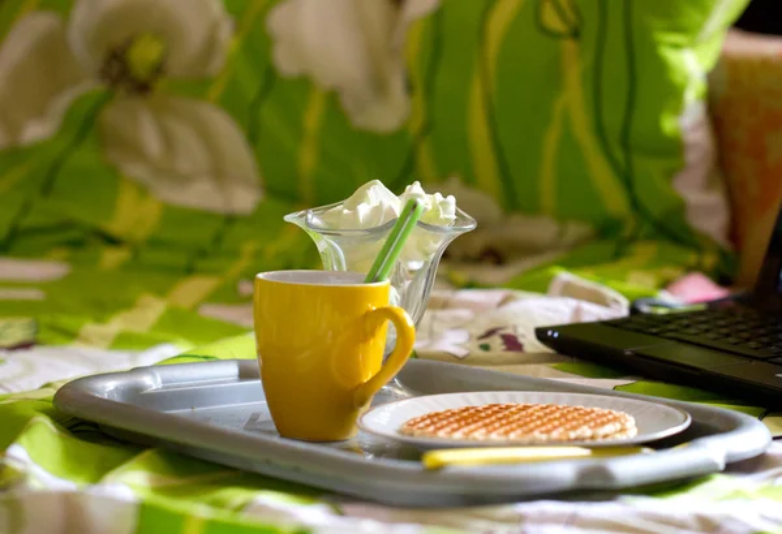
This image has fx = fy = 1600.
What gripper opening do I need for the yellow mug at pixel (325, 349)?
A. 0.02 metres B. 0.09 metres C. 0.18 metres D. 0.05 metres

B

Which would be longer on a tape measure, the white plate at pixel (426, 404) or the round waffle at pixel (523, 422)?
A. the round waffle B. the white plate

B

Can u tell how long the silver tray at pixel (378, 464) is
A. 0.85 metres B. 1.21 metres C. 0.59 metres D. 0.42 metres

D

